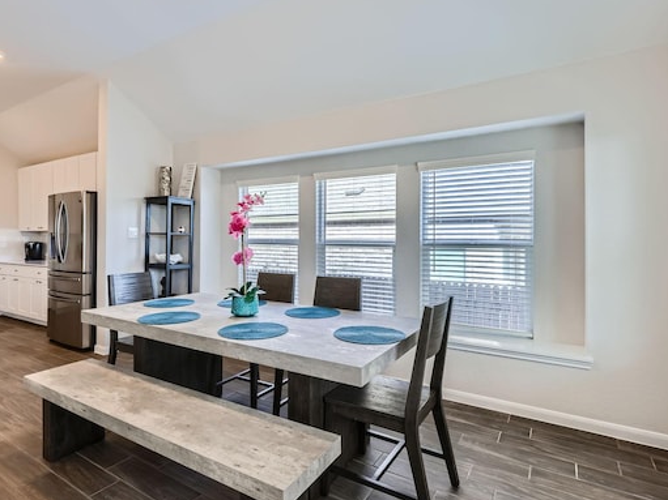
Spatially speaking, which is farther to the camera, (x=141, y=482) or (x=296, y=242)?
(x=296, y=242)

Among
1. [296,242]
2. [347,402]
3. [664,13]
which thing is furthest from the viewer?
[296,242]

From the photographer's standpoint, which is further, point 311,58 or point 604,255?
point 311,58

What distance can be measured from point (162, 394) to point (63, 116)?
457 cm

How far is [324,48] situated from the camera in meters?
3.01

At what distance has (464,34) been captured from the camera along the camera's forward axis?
2639 millimetres

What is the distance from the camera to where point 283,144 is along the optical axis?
3908mm

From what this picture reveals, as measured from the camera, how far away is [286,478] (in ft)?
4.34

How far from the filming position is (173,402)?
1.91m

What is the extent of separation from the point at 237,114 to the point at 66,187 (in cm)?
306

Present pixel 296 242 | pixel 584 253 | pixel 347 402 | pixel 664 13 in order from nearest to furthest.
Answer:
pixel 347 402
pixel 664 13
pixel 584 253
pixel 296 242

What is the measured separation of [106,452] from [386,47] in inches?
133

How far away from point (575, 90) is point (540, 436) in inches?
92.7

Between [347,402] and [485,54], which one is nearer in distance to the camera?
[347,402]

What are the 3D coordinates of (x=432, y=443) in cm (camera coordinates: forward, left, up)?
(249, -63, -125)

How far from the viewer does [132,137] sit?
14.0 ft

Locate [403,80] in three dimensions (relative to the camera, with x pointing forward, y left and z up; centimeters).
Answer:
(309, -56, 140)

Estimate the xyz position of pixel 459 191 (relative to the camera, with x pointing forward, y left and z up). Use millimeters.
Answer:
(3290, -1076, 511)

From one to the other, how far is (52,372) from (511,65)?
146 inches

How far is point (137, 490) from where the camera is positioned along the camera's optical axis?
1.97 m

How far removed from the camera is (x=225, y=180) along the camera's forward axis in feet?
15.6

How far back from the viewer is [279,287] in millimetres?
3221

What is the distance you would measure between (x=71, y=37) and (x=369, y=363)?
381 centimetres
